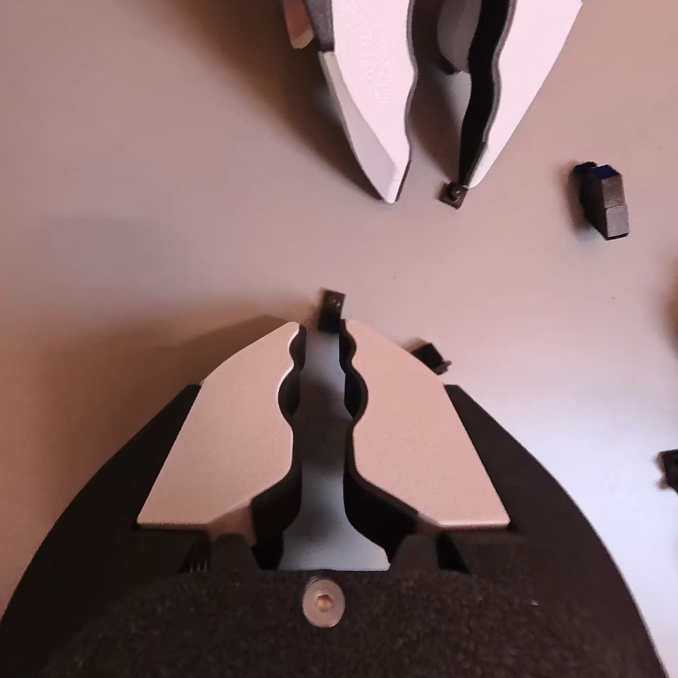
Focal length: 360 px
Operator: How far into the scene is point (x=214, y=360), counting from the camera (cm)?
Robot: Approximately 14.5 centimeters.
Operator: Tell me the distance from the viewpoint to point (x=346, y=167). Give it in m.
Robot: Approximately 0.151 meters.
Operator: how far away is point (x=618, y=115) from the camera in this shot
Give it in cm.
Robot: Approximately 15.7 centimeters.
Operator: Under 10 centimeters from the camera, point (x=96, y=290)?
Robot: No.
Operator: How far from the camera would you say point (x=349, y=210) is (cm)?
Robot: Approximately 15.0 centimeters.
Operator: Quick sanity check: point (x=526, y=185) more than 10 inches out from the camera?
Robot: No.
